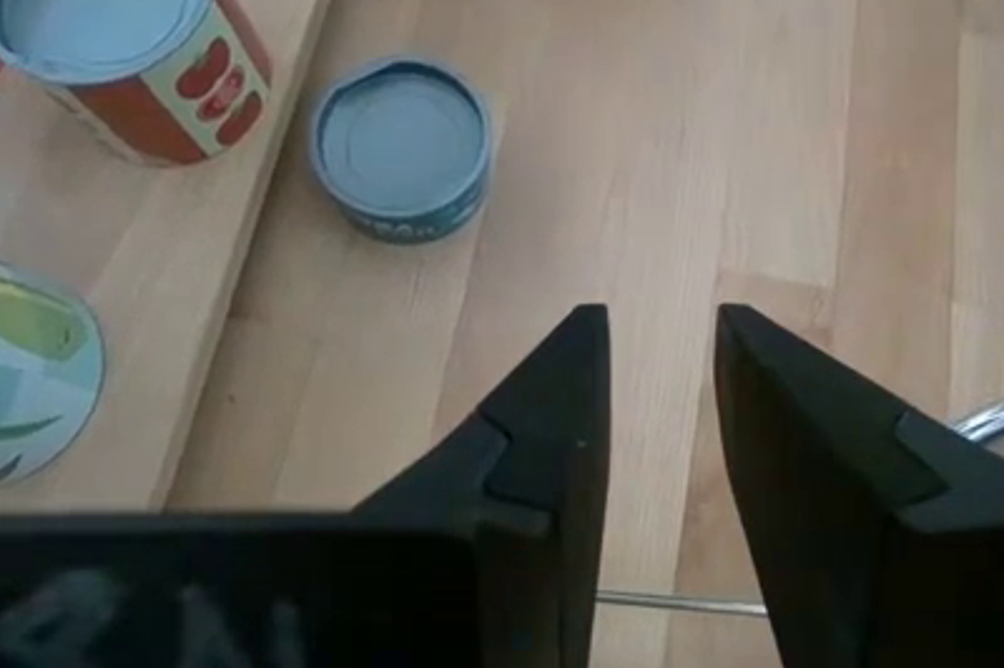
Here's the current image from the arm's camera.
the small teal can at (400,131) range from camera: 29.9 cm.
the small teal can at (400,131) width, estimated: 6.4 cm.
